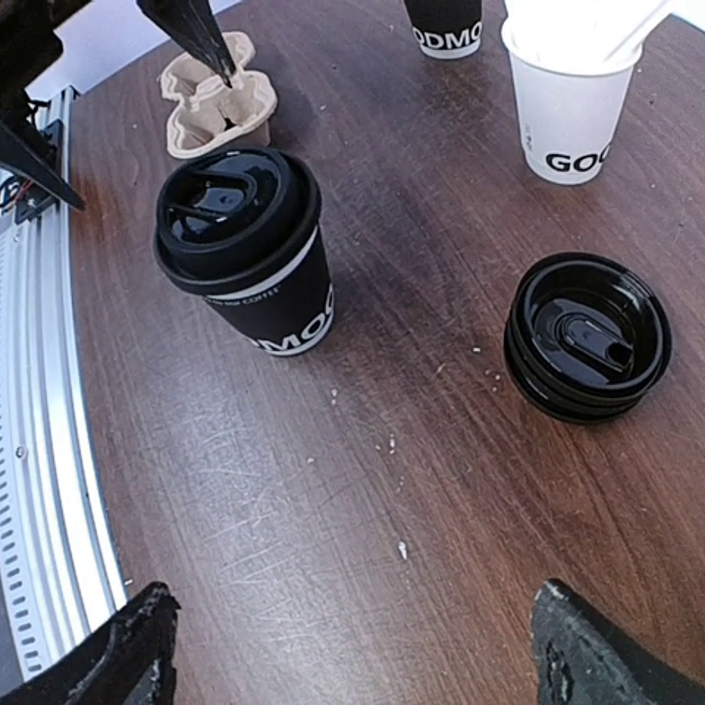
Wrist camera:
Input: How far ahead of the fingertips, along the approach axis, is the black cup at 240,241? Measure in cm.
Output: 15.2cm
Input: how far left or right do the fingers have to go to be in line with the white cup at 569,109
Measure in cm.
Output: right: 13.2cm
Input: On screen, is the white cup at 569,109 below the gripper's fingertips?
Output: no
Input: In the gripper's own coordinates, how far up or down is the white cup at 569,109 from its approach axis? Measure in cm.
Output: up: 11.7cm
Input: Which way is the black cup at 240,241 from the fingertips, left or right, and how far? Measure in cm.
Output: left: 4.9cm
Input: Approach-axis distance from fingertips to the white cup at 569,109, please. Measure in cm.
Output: 23.2cm
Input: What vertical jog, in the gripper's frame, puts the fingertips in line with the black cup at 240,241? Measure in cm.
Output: up: 4.5cm
